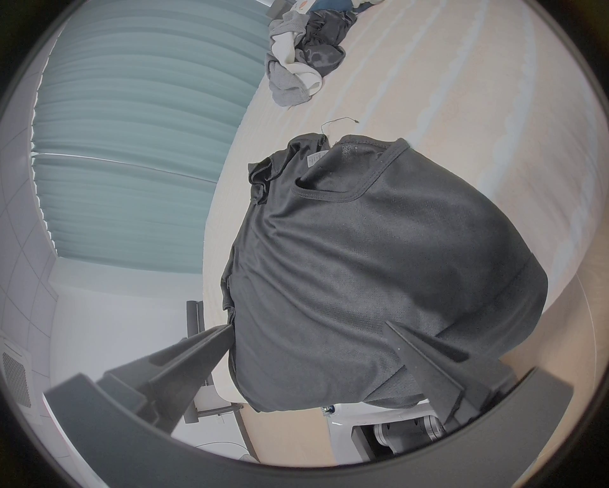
Which is further into the scene, the surface at <252, 319> or the surface at <376, 356>? Reply in plain English.
The surface at <252, 319> is more distant.
between the surface at <448, 277> and the surface at <377, 349> which is further from camera
Reply in plain English.
The surface at <377, 349> lies farther out.
need distance the surface at <377, 349> to the surface at <376, 227>
(Unit: millimetres) A rough figure will do. Reply in plain English.
I get 104mm.
Give the depth of the surface at <245, 357> relative to the camera. (Unit: millimetres) A rough figure will do. Reply in plain English.
I'd say 345mm.
How far off is the surface at <376, 227> from whoever took this picture (millimetres)? A rough figure will do. Reply in plain English.
Estimated at 136mm.
Tell me the distance from the viewpoint to the surface at <376, 150>. (Unit: millimetres) A rough figure will do. Reply in plain English.
It's 136mm away.
